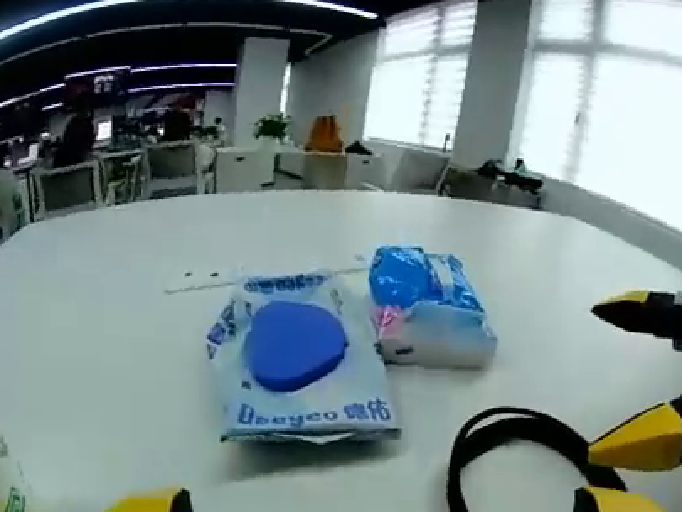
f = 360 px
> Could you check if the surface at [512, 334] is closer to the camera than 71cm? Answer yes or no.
Yes
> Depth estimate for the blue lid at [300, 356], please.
24.9cm
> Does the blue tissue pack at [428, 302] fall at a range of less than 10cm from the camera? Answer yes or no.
No
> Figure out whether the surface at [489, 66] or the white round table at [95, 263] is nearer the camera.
The white round table at [95, 263]
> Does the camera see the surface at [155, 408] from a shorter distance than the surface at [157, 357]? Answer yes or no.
Yes
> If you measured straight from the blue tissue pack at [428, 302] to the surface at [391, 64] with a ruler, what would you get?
441.3cm
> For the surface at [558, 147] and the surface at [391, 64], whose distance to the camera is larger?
The surface at [391, 64]
